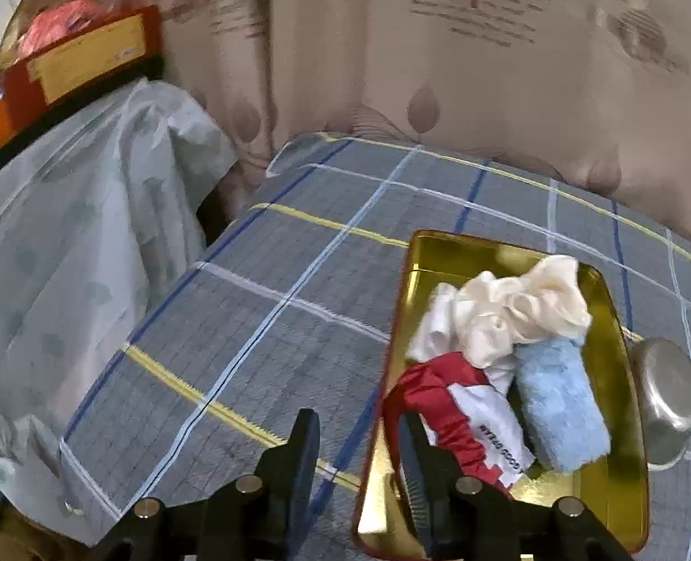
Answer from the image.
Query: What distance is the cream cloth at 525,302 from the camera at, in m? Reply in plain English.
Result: It's 0.17m away.
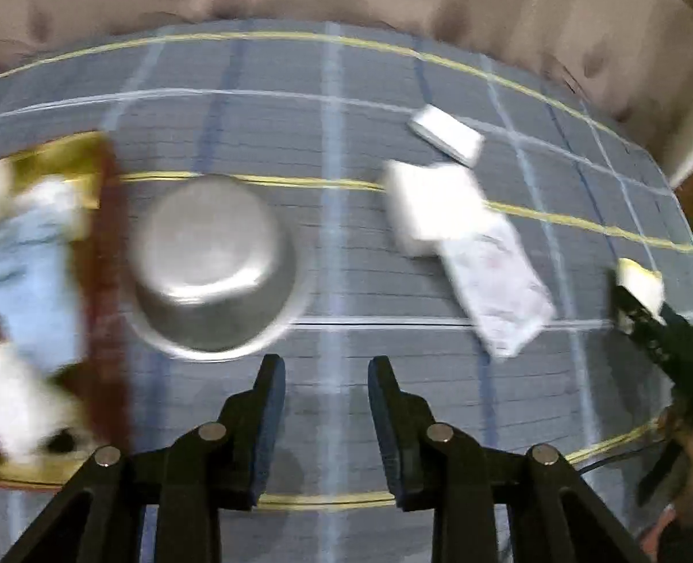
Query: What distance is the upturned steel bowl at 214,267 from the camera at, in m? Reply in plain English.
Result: It's 0.18m away.
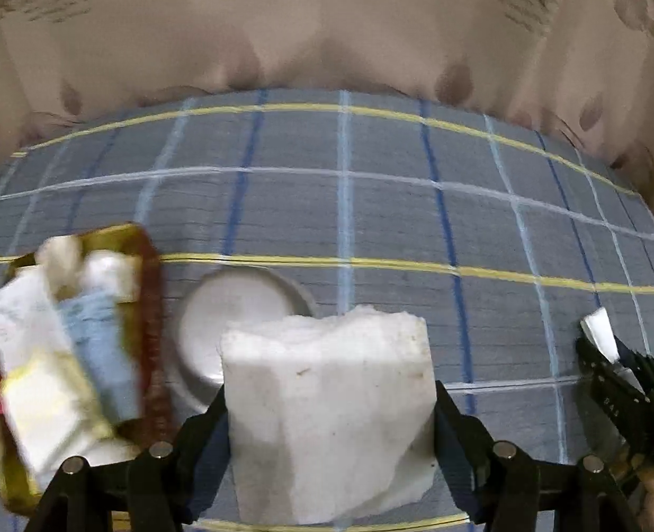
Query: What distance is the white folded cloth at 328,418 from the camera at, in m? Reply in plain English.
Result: It's 0.09m away.
